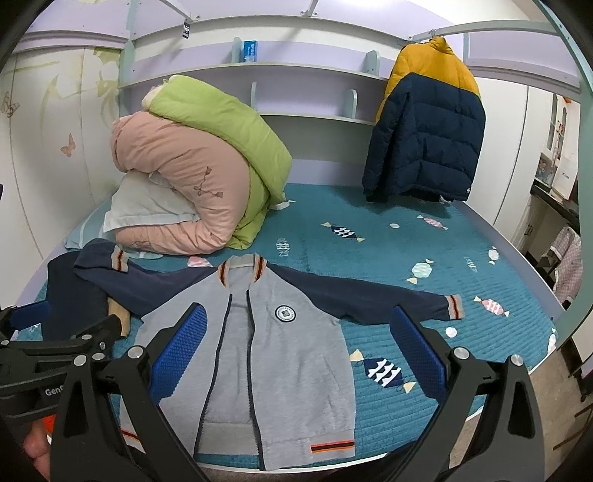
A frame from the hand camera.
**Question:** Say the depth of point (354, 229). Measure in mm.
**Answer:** 895 millimetres or so.

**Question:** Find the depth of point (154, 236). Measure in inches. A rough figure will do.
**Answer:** Roughly 25 inches from the viewpoint.

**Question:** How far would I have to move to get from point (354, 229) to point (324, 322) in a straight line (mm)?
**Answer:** Somewhere around 478 millimetres.

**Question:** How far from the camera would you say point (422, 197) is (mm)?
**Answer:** About 1048 millimetres.

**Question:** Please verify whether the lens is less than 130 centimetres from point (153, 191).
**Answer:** yes

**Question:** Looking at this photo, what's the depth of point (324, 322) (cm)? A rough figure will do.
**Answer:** Point (324, 322) sits about 52 centimetres away.

